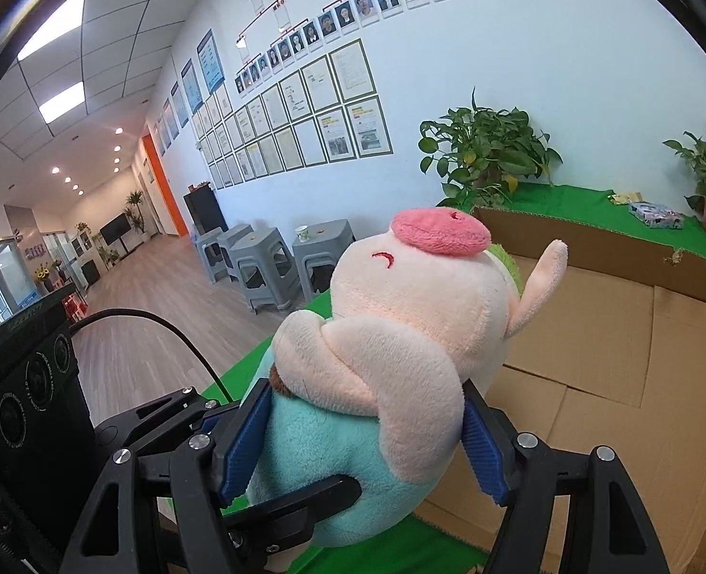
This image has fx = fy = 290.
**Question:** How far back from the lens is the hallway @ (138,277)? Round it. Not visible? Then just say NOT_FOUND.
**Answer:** About 429 cm from the camera.

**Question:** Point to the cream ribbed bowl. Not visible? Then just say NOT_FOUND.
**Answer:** NOT_FOUND

